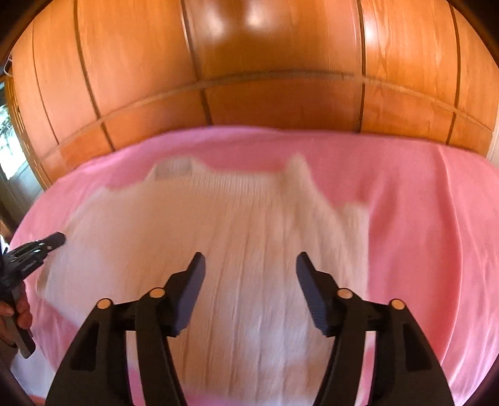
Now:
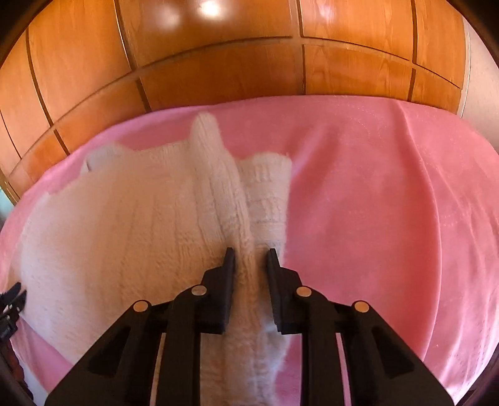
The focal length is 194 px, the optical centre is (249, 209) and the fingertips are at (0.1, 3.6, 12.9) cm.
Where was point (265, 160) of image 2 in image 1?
[354, 212]
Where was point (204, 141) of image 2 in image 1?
[304, 184]
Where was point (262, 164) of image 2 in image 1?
[352, 214]
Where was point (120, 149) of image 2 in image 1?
[198, 164]
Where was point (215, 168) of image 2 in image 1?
[314, 208]
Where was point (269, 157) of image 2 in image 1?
[357, 209]
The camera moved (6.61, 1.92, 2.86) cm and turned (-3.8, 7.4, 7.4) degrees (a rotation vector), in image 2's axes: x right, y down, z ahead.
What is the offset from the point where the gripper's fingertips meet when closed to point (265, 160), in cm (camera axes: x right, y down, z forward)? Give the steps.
Same point in image 1: (354, 212)
Lens distortion: too large to triangulate
Estimated depth ≈ 14.9 cm
Right of the camera = (x − centre x) × depth / focal length = (265 − 249) × 14.9 / 194 = 1.2 cm
Down from the camera = (y − centre y) × depth / focal length = (160 − 209) × 14.9 / 194 = -3.8 cm
From the fingertips = (right, down, depth) − fingertips = (1.2, -3.8, 14.9) − (0.1, 3.6, 12.9) = (1.1, -7.4, 2.0) cm
Between the fingers? no
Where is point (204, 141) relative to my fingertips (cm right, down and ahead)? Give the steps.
Same point in image 1: (304, 184)
Lens distortion: small
Without the rotation = (304, 184) rotated by (3.8, -7.4, -7.4) degrees = (274, 166)
Disparity in x = 274 − 204 = 70 px
Pixels from centre = 274 − 249 = 25 px
Depth = (focal length × move right − pixels from centre × move ahead) / disparity = (194 × 6.61 − 25 × 2.86) / 70 = (1282.34 − 71.5) / 70 = 1210.84 / 70 = 17.3 cm
Right of the camera ≈ -4.2 cm
Down from the camera ≈ -6.5 cm
From the fingertips = (right, down, depth) − fingertips = (-4.2, -6.5, 17.3) − (0.1, 3.6, 12.9) = (-4.3, -10.1, 4.4) cm
Between the fingers? no
